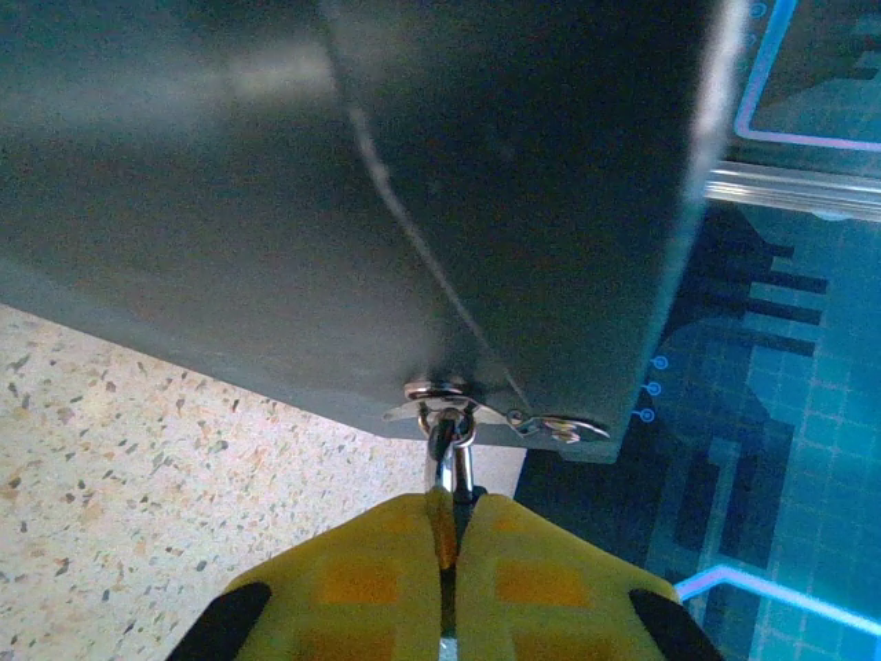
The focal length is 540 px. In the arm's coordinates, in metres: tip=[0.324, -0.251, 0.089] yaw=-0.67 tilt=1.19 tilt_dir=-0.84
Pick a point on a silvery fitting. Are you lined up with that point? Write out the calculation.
Silvery fitting: at (443, 394)
Going straight down, the gripper lands at: (126, 408)
Error right in the picture: about 0.013 m
Error up in the picture: about 0.017 m
Picture right, in the arm's axes = (cos(yaw), sin(yaw)) = (cos(-0.67), sin(-0.67)) = (0.784, -0.621)
Picture up, in the arm's axes = (-sin(yaw), cos(yaw)) = (0.621, 0.784)
Move = error right * picture right + error up * picture up = 0.013 * (0.784, -0.621) + 0.017 * (0.621, 0.784) = (0.021, 0.005) m
Goal = tip + move = (0.324, -0.251) + (0.021, 0.005) = (0.345, -0.246) m
Distance to move = sqrt(0.021^2 + 0.005^2) = 0.022 m
Lined up (within 0.02 m)? 0.022 >= 0.02, so no
